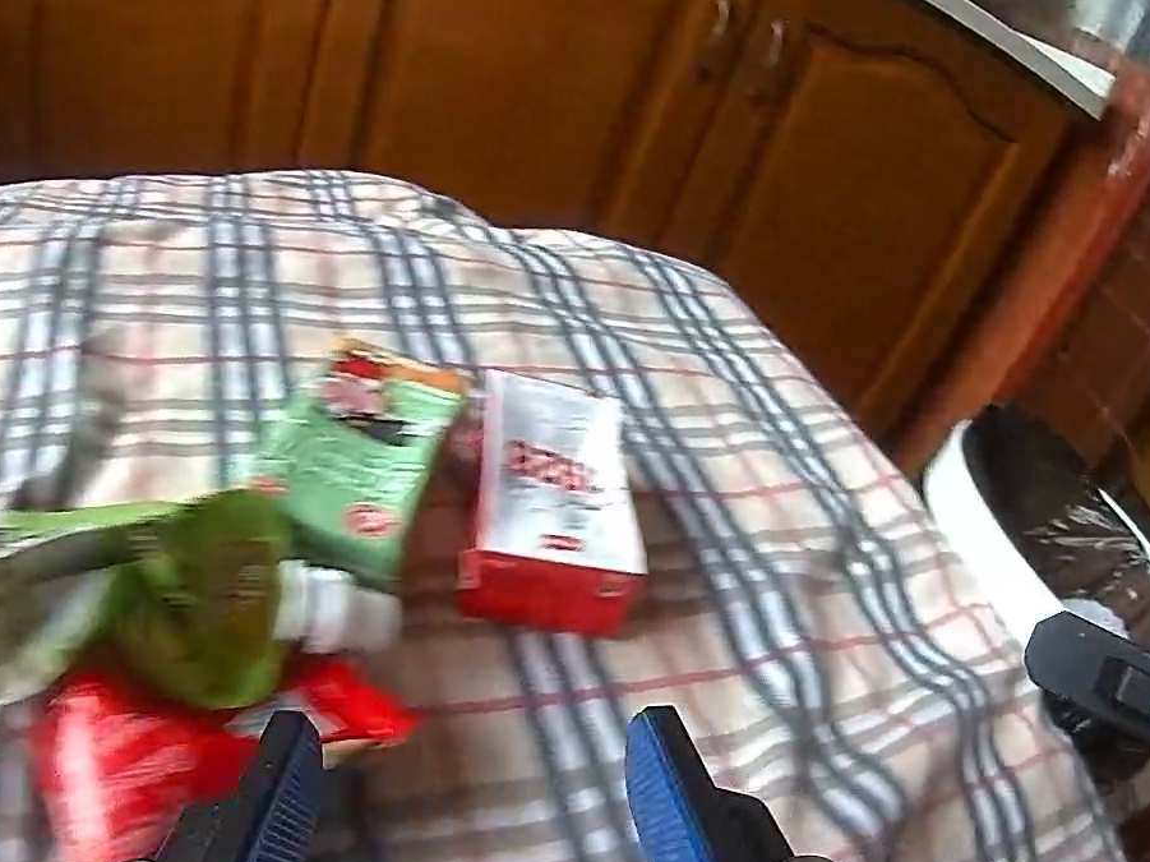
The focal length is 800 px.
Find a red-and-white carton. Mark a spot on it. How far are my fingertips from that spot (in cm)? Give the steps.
Where the fingertips would meet: at (477, 730), depth: about 13.1 cm
Red-and-white carton: at (559, 559), depth: about 21.9 cm
Forward = object depth - fingertip depth = 21.9 - 13.1 = 8.8 cm
Right of the fingertips: about 2.2 cm
Down from the fingertips: about -2.4 cm
Straight-line distance = sqrt(forward^2 + right^2 + down^2) = sqrt(8.8^2 + 2.2^2 + (-2.4)^2) = 9.4 cm
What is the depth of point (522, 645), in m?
0.232
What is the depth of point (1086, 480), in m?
0.392
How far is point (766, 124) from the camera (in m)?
0.795
